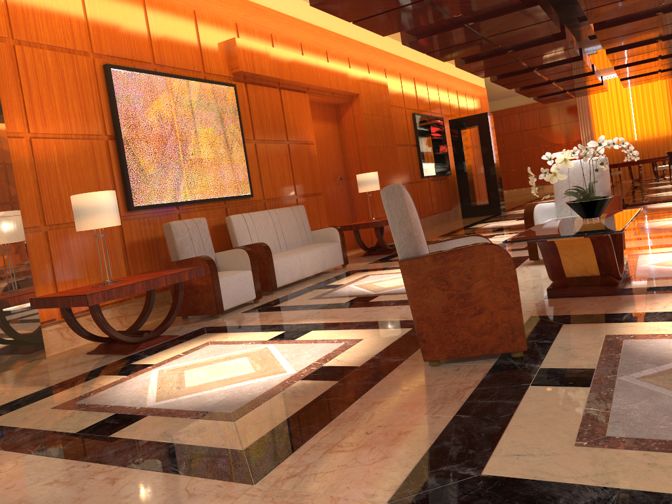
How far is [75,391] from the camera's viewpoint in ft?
11.8

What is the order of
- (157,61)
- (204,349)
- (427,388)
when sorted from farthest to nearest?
(157,61), (204,349), (427,388)

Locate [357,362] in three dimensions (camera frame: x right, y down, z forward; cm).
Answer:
(12, 76, 329)

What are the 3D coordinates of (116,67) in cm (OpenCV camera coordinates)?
(-218, -160, 577)

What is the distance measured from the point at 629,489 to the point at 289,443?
4.00 feet

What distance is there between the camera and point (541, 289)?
4545 millimetres

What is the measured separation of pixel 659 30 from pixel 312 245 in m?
8.93

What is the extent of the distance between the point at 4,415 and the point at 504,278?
2873 mm

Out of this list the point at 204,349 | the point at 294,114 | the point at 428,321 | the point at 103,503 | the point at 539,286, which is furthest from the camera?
the point at 294,114

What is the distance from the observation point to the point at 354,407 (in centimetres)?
259

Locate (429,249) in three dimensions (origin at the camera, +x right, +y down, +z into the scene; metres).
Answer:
(0.57, 0.12, 3.53)

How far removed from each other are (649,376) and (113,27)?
18.4 ft

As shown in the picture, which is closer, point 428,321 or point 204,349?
point 428,321

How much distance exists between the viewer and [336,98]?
9957 mm

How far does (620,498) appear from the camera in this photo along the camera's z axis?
62.7 inches

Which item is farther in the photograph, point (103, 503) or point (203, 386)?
point (203, 386)

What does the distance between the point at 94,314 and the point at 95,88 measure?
8.01 feet

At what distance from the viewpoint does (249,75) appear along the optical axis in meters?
7.72

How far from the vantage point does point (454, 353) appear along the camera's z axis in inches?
116

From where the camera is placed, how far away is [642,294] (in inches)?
153

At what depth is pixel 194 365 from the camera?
12.4ft

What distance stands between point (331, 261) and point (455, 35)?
4478mm

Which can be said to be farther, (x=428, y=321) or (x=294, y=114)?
(x=294, y=114)
